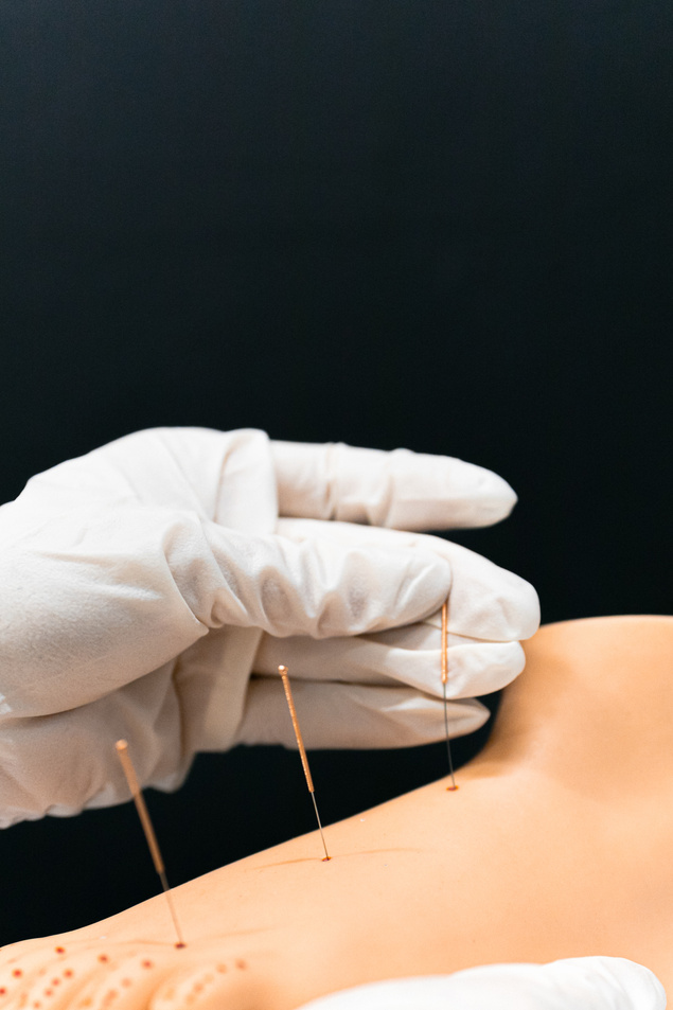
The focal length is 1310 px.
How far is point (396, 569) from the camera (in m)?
0.385
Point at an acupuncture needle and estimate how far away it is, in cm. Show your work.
Position in the image: (147, 831)
Opposite edges: (120, 740), (183, 945)
Size in pixels = √((183 − 120)² + (945 − 740)²) = 214 px
Real size ≈ 5.2 cm
Distance from the camera = focal length × real size / size in pixels = 1310 × 5.2 / 214 = 31.8 cm
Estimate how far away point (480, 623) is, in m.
0.388
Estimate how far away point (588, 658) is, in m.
0.403
